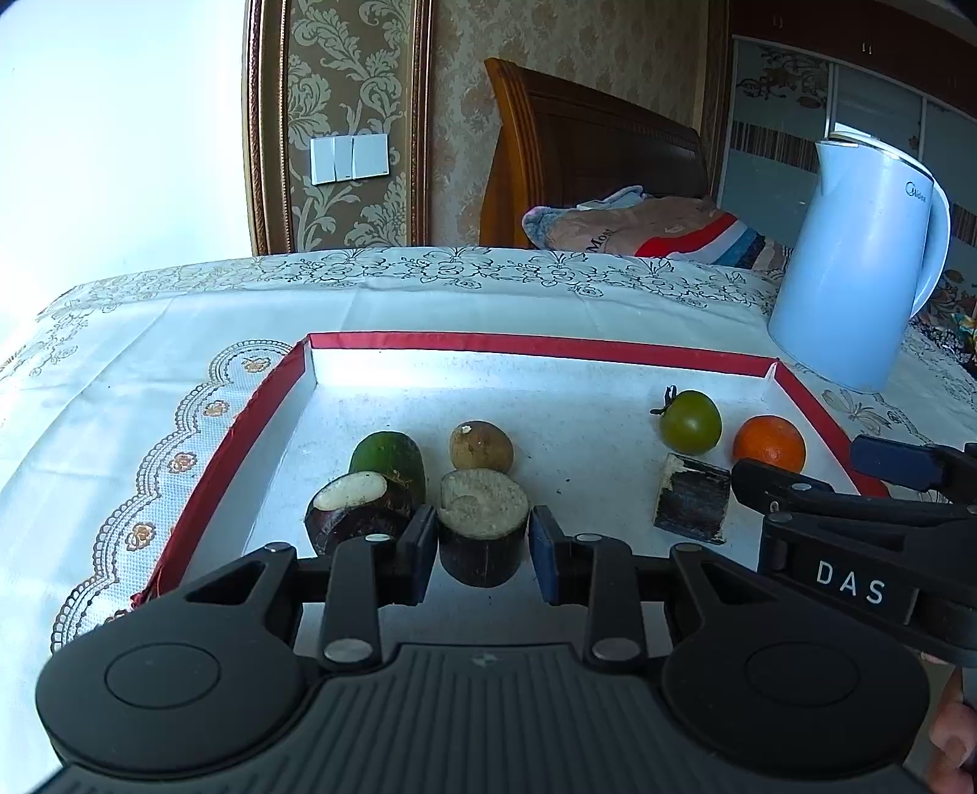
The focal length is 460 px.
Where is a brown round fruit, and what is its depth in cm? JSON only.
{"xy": [481, 446], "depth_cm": 20.2}
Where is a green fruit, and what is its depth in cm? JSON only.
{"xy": [388, 455], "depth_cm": 18.2}
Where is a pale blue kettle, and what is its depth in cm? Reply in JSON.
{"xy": [861, 263], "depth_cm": 28.4}
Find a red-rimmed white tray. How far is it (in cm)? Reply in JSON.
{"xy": [538, 346], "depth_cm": 26.8}
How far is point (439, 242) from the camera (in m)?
1.096
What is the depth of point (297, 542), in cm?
17.6
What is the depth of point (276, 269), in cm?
46.0
